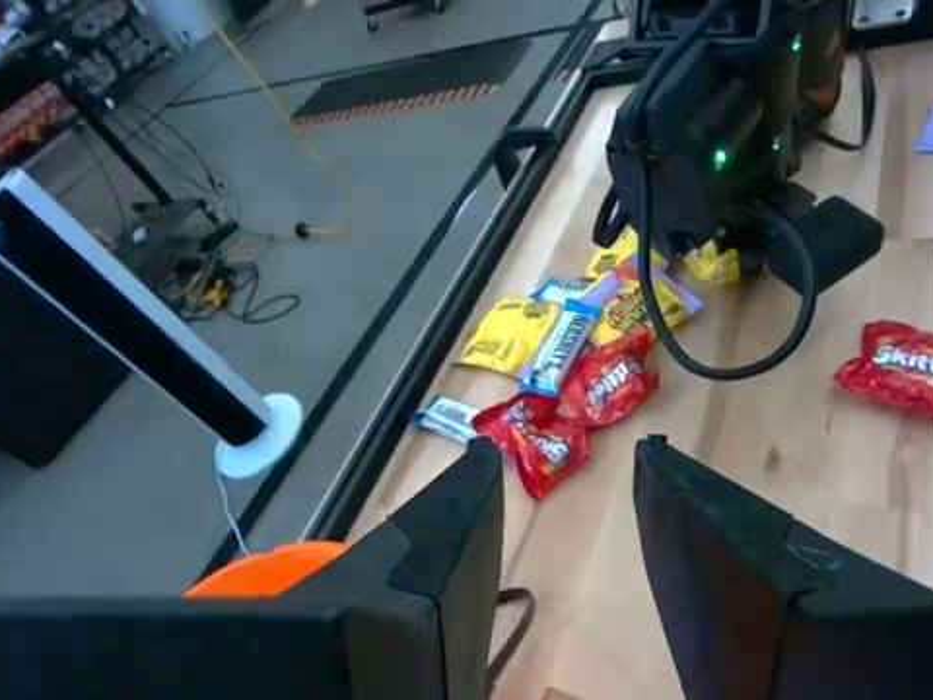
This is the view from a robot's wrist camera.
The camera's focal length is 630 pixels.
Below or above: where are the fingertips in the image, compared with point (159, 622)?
above
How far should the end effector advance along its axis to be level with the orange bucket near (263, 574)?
15.3 cm
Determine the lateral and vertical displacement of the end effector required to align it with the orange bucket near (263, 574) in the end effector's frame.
left 13.2 cm and down 14.8 cm
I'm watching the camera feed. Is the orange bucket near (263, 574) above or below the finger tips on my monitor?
below
